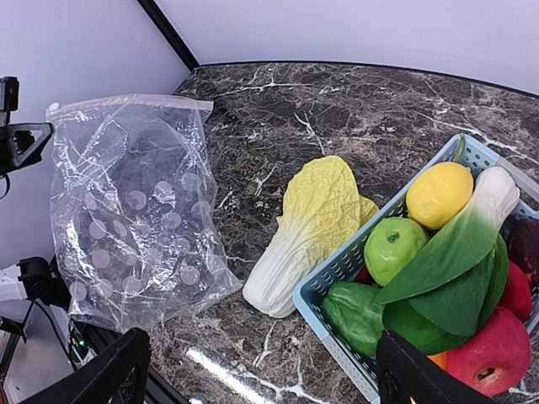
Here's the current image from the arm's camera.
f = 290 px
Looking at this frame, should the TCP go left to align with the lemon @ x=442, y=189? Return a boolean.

false

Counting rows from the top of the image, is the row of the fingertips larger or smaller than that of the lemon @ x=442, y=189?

larger

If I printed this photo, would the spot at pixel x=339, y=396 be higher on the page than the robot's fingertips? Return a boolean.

false

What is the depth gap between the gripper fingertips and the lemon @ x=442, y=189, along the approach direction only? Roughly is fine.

0.17 metres

